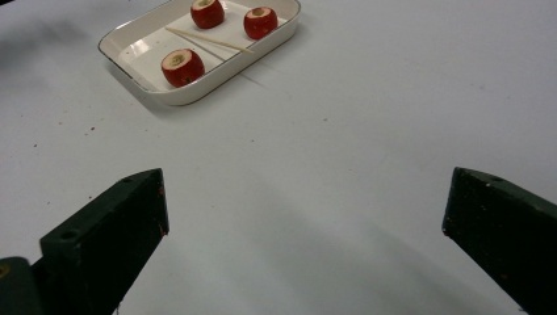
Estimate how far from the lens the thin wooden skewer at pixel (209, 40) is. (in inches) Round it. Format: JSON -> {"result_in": 10}
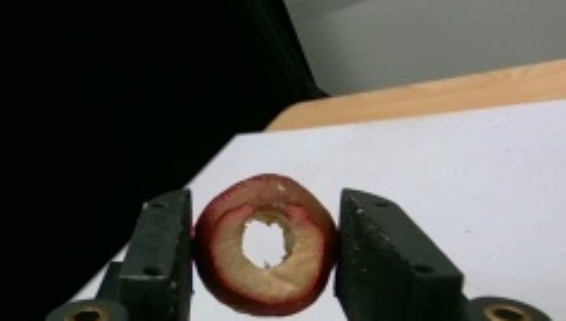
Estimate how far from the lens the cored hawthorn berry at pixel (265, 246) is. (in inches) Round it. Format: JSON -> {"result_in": 16}
